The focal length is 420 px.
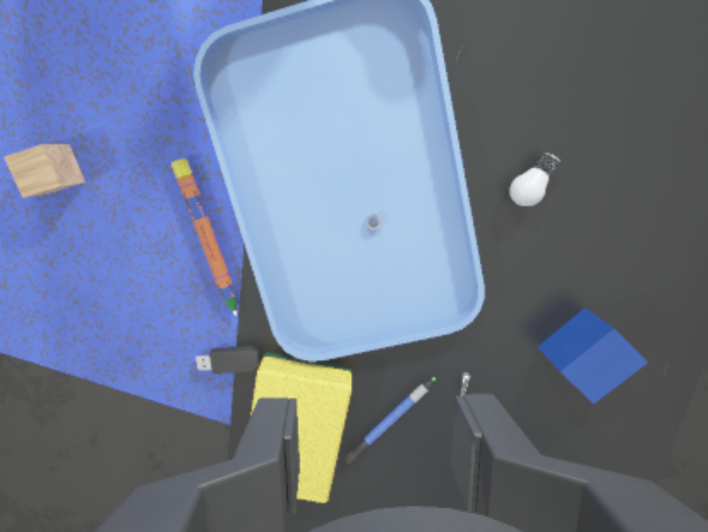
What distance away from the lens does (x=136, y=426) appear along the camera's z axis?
114.3cm

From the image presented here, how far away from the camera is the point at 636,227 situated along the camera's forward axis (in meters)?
0.308

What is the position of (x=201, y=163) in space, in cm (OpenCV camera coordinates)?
(-10.8, -7.2, 28.9)

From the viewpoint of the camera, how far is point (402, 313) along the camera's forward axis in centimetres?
32.0

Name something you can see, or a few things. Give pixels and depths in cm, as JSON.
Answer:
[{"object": "sponge", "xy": [316, 412], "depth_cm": 31.4}, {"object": "pen", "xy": [204, 232], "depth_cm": 29.3}, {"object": "cube", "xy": [45, 169], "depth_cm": 26.1}, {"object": "bulb", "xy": [534, 182], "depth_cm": 27.8}, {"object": "tray", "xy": [338, 157], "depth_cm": 28.6}, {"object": "block", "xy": [592, 356], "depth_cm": 29.6}]

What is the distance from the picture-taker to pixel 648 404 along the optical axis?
34.9 centimetres

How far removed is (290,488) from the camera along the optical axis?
0.333 feet

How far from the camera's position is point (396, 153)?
0.286 meters

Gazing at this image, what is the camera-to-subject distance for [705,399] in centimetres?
113.7

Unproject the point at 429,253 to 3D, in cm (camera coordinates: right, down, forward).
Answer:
(5.2, -1.0, 30.7)

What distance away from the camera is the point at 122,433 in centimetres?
114.9

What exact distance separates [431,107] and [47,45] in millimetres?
259
